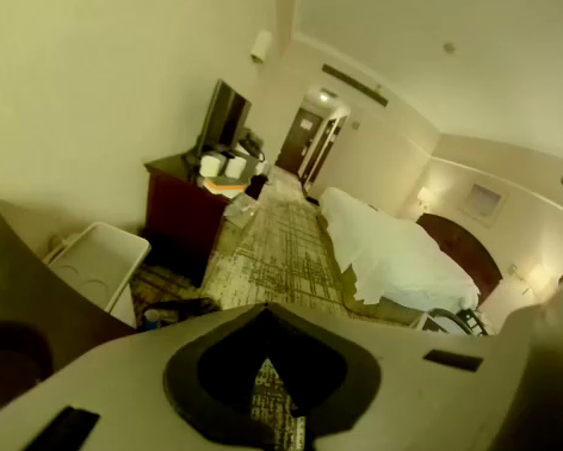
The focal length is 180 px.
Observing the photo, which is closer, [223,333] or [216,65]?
[223,333]

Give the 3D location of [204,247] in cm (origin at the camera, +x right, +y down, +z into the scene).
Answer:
(-42.1, 12.6, 93.3)

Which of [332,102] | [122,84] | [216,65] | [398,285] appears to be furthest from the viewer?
[332,102]

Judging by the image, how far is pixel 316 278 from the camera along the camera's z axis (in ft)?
5.483

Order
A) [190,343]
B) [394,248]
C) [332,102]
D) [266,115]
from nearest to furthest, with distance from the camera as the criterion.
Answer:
[190,343] < [394,248] < [266,115] < [332,102]

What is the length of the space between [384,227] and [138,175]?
1907mm

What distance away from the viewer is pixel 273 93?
6.628 feet

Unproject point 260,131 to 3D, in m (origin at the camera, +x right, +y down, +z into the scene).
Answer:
(-0.273, -1.286, 2.256)

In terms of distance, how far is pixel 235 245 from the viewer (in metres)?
1.356

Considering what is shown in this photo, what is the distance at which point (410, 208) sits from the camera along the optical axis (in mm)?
3189

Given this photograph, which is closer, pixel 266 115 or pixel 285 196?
pixel 266 115

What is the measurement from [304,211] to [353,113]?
72.02 inches

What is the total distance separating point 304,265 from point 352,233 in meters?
0.545

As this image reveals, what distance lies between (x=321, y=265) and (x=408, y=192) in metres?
2.648

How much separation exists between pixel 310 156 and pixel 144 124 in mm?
3031

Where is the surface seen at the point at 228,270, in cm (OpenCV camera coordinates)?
(-39.0, 33.7, 128.5)

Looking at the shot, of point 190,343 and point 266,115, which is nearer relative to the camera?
point 190,343

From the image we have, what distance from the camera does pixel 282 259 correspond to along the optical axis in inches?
64.61

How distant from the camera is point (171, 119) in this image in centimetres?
65.7

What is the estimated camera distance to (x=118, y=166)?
0.498m

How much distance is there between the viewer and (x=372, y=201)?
3274mm

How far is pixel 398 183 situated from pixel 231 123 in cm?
330.6

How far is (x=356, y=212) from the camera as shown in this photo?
1.723 meters
